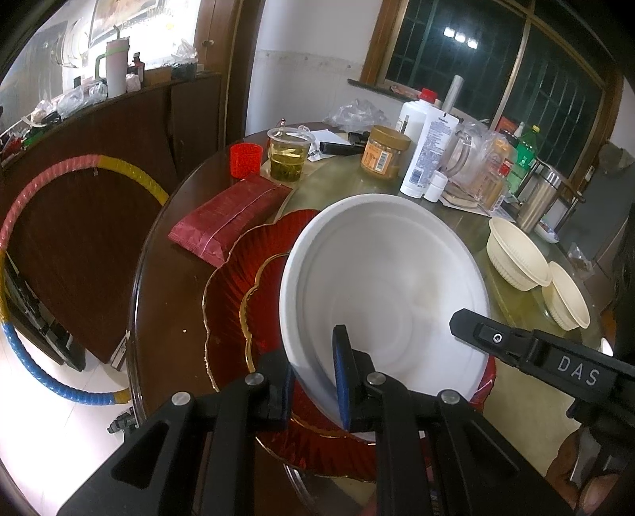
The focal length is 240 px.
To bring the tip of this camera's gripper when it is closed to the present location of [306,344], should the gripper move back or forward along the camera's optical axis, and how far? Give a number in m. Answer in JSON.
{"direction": "back", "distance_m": 0.036}

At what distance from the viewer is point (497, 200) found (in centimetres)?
42.4

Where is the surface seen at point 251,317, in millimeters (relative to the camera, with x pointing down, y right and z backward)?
(30, -40, -146)

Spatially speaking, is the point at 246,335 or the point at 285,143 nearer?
the point at 246,335

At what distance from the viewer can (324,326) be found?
0.414 ft

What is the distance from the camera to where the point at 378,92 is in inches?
47.58

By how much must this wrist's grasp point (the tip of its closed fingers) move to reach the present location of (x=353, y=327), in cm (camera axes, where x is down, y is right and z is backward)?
(0.0, 2.3, -1.2)

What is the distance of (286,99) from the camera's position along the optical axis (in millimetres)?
1399

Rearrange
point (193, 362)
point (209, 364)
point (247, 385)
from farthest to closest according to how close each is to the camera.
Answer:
point (193, 362) > point (209, 364) > point (247, 385)

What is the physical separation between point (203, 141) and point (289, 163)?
112.1 centimetres

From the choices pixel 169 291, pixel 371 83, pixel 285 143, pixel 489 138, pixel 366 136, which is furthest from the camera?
pixel 371 83

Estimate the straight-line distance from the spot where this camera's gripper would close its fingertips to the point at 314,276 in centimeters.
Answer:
3.3

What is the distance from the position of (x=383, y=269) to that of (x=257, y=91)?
6.034 ft

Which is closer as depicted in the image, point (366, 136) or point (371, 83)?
point (366, 136)

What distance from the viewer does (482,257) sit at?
329mm

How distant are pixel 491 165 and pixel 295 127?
49.7cm

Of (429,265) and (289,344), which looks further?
(429,265)

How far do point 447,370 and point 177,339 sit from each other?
0.685ft

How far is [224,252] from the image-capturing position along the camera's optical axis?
0.790 ft

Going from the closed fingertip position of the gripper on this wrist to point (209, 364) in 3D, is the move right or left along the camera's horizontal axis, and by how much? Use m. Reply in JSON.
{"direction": "left", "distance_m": 0.051}

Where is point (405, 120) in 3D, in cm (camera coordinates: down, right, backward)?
(-26.4, 16.2, -35.7)

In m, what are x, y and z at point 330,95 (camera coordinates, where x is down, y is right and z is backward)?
(-1.136, 0.101, -1.315)

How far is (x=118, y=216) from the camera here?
672mm

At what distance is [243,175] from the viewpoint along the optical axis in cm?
36.3

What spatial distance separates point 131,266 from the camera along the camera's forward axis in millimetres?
801

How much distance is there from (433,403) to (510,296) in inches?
12.69

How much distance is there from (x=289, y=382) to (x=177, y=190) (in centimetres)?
35.1
